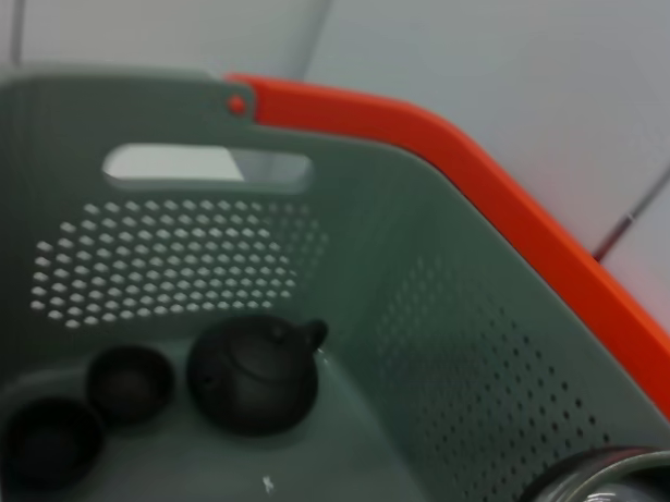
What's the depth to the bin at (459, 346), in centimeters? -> 37.3 cm.
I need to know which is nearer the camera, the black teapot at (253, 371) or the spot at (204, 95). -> The spot at (204, 95).
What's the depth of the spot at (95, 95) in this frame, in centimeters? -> 28.2 cm.
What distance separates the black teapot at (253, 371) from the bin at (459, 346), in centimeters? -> 11.7 cm.
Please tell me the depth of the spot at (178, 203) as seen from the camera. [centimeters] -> 34.6 cm.
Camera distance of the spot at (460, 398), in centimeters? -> 37.4 cm.
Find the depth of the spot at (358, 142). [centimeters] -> 36.5 cm.
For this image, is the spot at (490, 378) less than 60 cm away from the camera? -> Yes.
